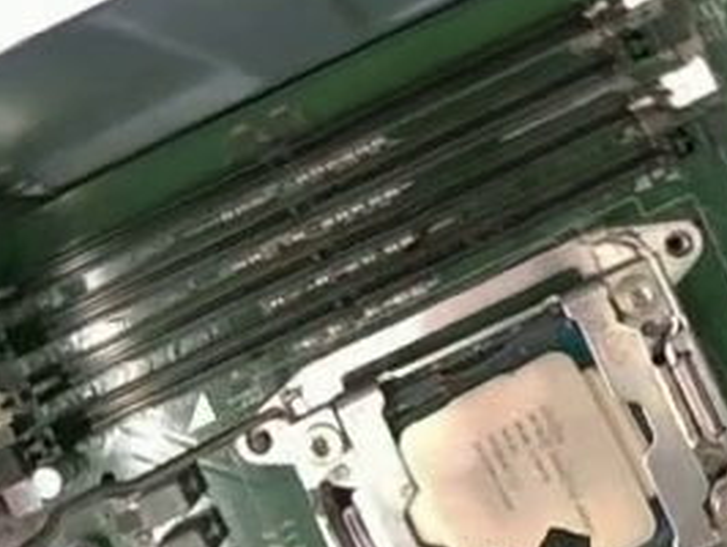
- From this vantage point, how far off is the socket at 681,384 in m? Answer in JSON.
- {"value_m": 0.214}
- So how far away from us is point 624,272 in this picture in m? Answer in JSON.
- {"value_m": 0.214}
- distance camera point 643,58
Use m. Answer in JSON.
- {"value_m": 0.205}
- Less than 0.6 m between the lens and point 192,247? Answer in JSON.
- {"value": true}
